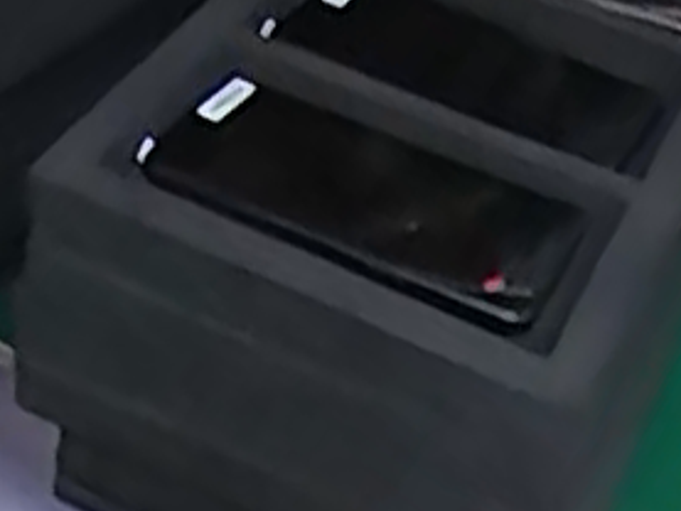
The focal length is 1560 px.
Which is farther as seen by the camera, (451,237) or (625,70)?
(625,70)

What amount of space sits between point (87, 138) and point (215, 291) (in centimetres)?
8.1

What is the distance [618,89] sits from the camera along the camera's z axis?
68.2 cm

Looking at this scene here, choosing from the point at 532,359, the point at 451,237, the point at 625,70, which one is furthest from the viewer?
the point at 625,70

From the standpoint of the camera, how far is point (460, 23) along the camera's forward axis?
0.72m

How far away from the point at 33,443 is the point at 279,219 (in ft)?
2.11

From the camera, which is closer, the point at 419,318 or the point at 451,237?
the point at 419,318

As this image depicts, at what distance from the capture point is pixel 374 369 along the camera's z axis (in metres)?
0.56

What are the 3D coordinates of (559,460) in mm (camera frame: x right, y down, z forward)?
(75, 70, 540)

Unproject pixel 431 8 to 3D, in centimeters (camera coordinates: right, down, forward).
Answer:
(4.3, -11.7, 73.4)

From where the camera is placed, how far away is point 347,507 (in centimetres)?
60.2

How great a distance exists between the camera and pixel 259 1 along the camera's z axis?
0.71m

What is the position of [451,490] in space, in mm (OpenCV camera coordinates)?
(40, 85, 573)

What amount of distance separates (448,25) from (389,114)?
0.10 meters

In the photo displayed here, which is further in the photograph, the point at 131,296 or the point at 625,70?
the point at 625,70

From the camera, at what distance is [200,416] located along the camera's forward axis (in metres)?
0.60

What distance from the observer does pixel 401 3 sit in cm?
73.5

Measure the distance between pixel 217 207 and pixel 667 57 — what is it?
0.23 meters

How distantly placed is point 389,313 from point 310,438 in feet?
0.22

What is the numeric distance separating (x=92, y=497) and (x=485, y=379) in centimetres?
22.6

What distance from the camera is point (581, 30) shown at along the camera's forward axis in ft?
2.32

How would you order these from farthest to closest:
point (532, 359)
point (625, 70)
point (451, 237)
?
point (625, 70) → point (451, 237) → point (532, 359)

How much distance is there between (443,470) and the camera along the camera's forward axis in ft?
1.87
